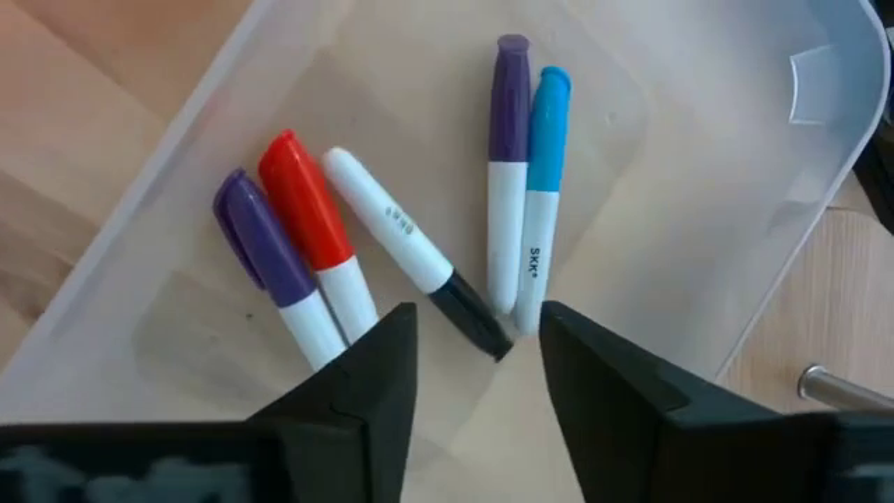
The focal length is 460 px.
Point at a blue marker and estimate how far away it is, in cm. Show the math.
Pixel: (553, 91)
Edges: (528, 335), (554, 68)
Size in the image = sqrt((554 - 528)^2 + (335 - 68)^2) = 268 px
Actual size ≈ 8.7 cm
Depth = focal length * actual size / size in the image = 460 * 8.7 / 268 = 14.9 cm
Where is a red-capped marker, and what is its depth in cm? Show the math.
Pixel: (305, 208)
Edges: (297, 246), (343, 226)
Size in the image = sqrt((343 - 297)^2 + (246 - 226)^2) = 50 px
Actual size ≈ 1.4 cm
Depth = focal length * actual size / size in the image = 460 * 1.4 / 50 = 12.9 cm
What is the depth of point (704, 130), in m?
0.18
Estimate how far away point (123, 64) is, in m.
0.11
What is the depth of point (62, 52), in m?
0.11
